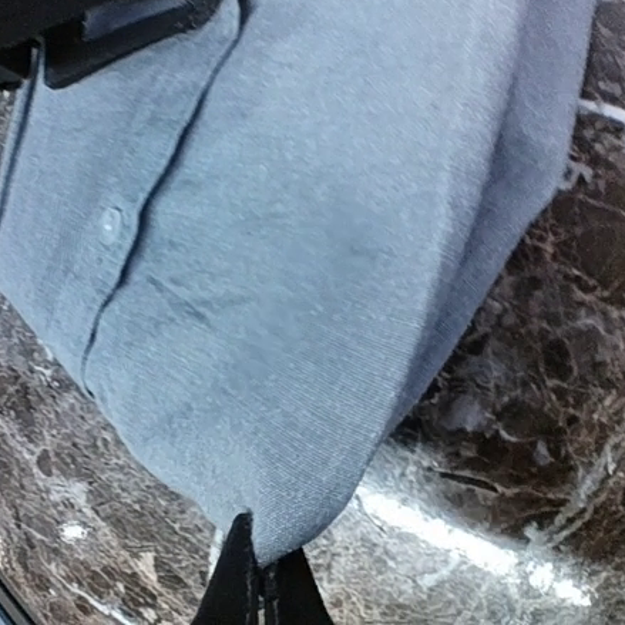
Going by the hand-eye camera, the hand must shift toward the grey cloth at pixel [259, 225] up.
